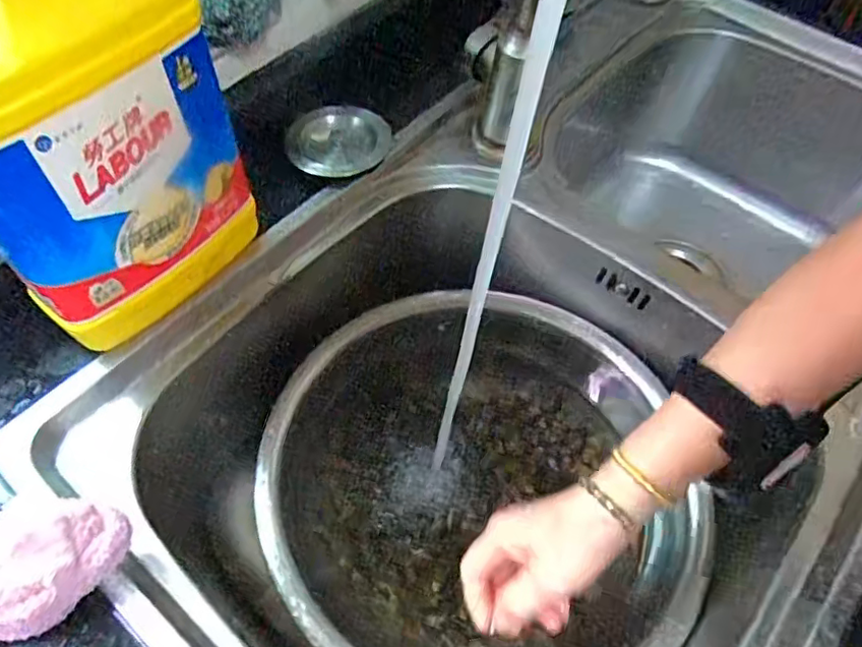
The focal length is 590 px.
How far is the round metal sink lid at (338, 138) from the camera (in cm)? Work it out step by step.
Edge pixels: (284, 142), (392, 142)
True size: about 8.7 cm
Size in the image = 392 - 284 = 108 px
Distance = focal length * true size / size in the image = 590 * 8.7 / 108 = 47.5 cm
